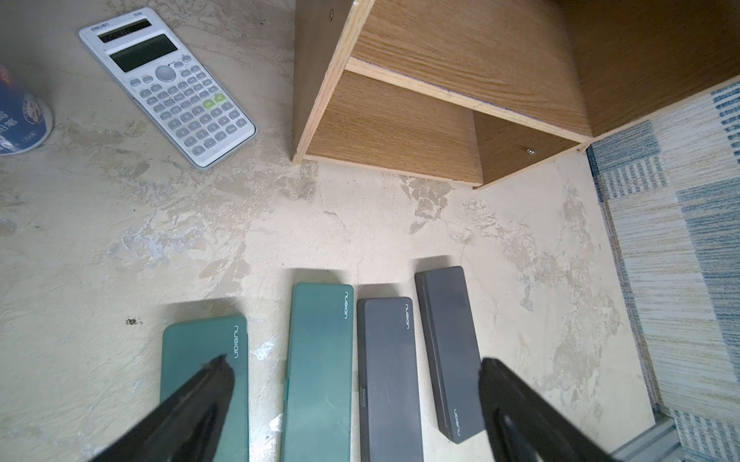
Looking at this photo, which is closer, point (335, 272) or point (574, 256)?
point (335, 272)

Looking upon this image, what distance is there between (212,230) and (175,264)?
0.147ft

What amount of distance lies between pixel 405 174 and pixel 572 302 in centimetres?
40.7

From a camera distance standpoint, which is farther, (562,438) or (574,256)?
(574,256)

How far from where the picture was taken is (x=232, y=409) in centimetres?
22.9

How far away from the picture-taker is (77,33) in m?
0.264

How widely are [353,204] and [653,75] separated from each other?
0.330 metres

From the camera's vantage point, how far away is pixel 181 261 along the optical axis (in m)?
0.259

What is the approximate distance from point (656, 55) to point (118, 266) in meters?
0.547

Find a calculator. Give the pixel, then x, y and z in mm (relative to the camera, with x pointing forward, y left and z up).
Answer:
(168, 86), at (273, 200, 136)

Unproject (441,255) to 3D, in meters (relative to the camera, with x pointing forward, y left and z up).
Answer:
(0.386, -0.123, -0.044)

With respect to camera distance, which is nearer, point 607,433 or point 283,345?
point 283,345

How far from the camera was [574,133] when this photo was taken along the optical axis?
0.280 metres

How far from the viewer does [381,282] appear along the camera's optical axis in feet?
1.115

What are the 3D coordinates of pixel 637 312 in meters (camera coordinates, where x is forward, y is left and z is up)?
(0.578, -0.624, -0.184)

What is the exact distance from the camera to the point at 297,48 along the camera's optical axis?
1.100 feet

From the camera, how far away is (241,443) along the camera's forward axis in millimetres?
227

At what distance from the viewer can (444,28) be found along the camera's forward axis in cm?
21.8
